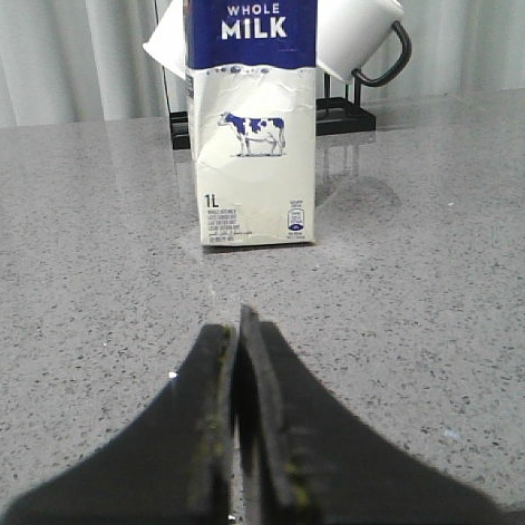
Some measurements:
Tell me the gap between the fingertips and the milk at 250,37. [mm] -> 232
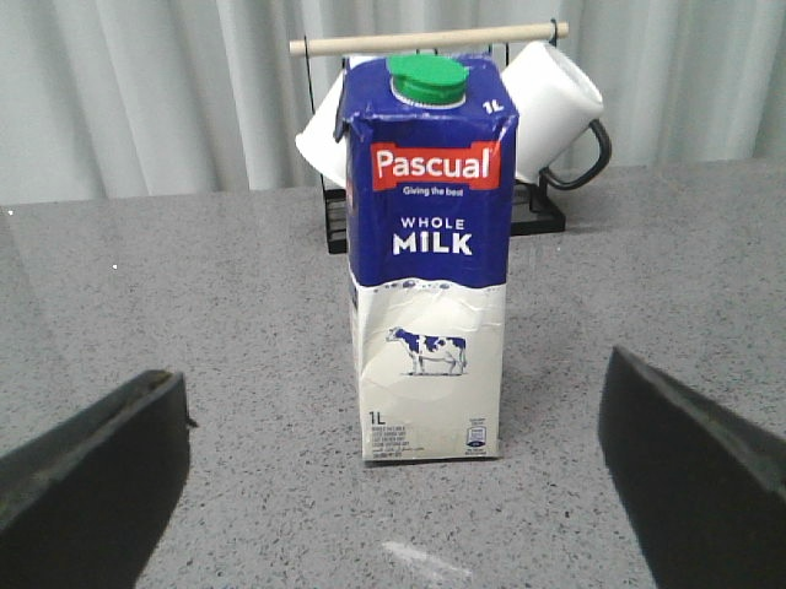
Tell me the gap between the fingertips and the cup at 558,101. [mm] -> 424
